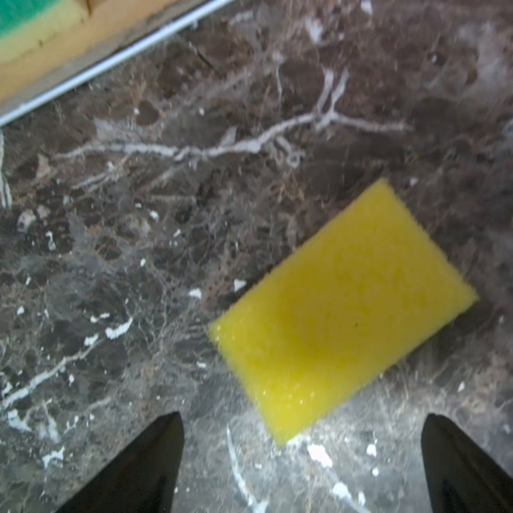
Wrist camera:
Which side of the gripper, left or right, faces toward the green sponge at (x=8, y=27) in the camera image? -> left
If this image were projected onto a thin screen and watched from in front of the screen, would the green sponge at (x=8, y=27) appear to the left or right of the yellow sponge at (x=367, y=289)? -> left
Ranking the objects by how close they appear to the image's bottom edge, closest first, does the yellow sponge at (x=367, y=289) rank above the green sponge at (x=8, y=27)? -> yes
